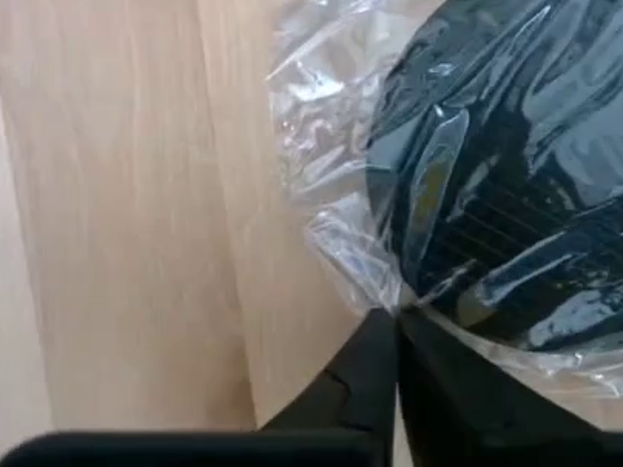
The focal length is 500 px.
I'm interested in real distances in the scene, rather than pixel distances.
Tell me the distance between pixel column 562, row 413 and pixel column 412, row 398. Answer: It's about 1.1 in.
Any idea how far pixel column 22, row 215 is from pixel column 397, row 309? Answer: ~3.3 in
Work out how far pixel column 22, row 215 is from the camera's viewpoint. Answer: It's about 4.4 in away.
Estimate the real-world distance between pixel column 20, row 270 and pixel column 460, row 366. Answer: My estimate is 3.8 in.
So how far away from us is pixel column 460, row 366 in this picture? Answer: Approximately 2.9 in.
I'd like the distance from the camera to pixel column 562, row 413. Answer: About 2.4 in from the camera.
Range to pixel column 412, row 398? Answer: Depth: 3.4 in.
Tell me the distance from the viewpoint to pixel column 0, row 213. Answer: Pixel column 0, row 213 sits about 4.4 in away.
